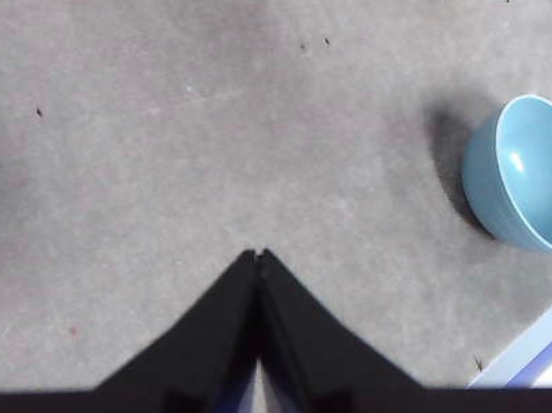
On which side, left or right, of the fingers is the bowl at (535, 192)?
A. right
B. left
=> A.
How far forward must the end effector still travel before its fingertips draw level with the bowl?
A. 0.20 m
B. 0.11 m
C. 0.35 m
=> C.
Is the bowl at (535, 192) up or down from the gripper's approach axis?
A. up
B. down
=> B.
